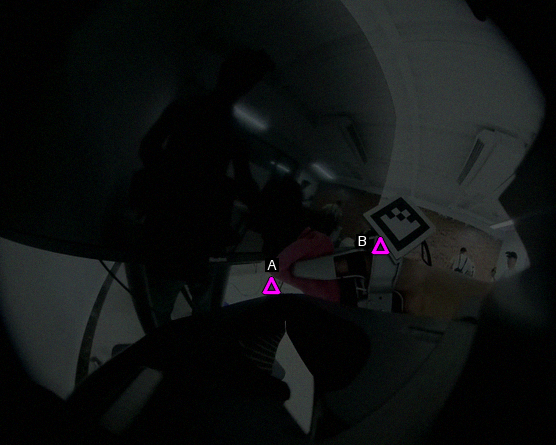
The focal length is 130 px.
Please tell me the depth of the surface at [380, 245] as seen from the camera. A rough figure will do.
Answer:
around 0.1 metres
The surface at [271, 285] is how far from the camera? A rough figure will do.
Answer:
around 1.6 metres
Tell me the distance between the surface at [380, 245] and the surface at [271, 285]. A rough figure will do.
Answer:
around 1.7 metres
